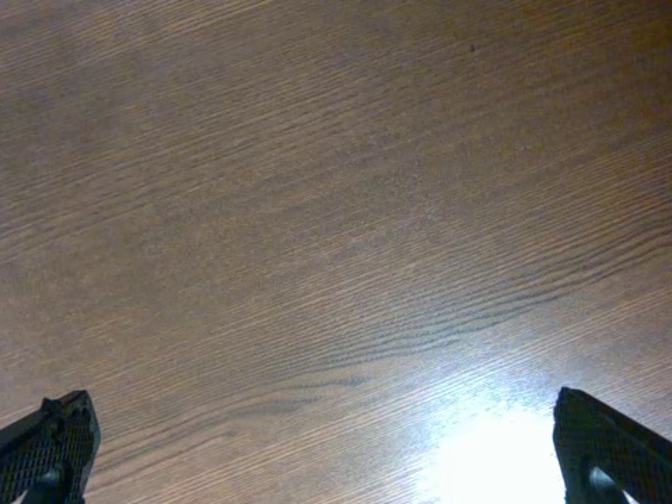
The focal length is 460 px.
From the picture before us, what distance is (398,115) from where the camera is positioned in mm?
332

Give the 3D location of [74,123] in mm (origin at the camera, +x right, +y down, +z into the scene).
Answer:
(-181, -89, 305)

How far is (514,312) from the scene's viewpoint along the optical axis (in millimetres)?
339

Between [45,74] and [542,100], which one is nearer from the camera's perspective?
[45,74]

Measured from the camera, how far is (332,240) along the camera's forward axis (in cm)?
32.4

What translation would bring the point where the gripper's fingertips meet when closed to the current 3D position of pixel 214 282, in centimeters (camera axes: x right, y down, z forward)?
(-8.0, -1.3, 21.9)

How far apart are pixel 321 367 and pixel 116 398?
14.2 centimetres

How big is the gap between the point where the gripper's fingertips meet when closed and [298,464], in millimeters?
252

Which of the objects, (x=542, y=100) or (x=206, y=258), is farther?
(x=542, y=100)

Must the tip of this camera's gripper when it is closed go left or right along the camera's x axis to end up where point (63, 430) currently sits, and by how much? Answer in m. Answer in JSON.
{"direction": "left", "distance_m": 0.047}

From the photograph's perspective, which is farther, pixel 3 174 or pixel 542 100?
pixel 542 100

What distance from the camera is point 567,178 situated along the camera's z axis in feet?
1.136

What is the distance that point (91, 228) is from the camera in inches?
12.00

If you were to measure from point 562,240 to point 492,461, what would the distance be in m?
0.171

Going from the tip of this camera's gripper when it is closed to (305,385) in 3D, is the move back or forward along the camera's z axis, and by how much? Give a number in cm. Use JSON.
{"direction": "forward", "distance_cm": 22.5}

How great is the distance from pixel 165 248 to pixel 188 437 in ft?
0.433

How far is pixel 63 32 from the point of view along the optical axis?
305 millimetres

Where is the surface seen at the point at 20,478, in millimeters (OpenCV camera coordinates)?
(-52, 38, 72)

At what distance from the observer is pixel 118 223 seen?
30.7cm

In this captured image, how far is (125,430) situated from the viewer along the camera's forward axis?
11.99 inches

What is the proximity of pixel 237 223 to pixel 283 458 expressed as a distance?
6.63 inches

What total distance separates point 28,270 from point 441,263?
11.36 inches

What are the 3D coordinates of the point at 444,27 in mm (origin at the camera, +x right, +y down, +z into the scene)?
(80, -166, 338)

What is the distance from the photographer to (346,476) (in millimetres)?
322

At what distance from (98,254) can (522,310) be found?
12.03 inches
